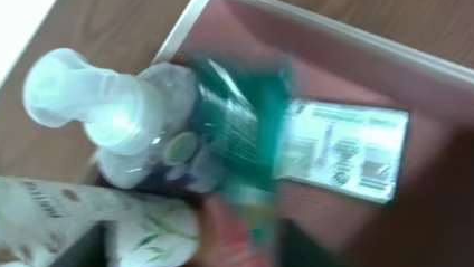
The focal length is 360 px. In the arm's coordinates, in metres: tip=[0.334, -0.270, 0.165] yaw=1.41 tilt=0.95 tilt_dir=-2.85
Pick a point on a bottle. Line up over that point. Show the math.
Bottle: pixel (133, 110)
Where the gripper would land: (320, 245)
Gap right in the picture ≈ -0.055 m
Gap up in the picture ≈ 0.061 m
Picture right, in the arm's axes = (cos(yaw), sin(yaw)) = (cos(1.41), sin(1.41)) = (0.160, 0.987)
Picture up, in the arm's axes = (-sin(yaw), cos(yaw)) = (-0.987, 0.160)
Move = gap right × picture right + gap up × picture up = -0.055 × (0.160, 0.987) + 0.061 × (-0.987, 0.160) = (-0.069, -0.045) m
New position = tip + move = (0.334, -0.270) + (-0.069, -0.045) = (0.265, -0.315) m
Distance to move = √((-0.069)² + (-0.045)²) = 0.082 m
Lined up before the move (within 0.02 m)? 0.082 ≥ 0.02, so no
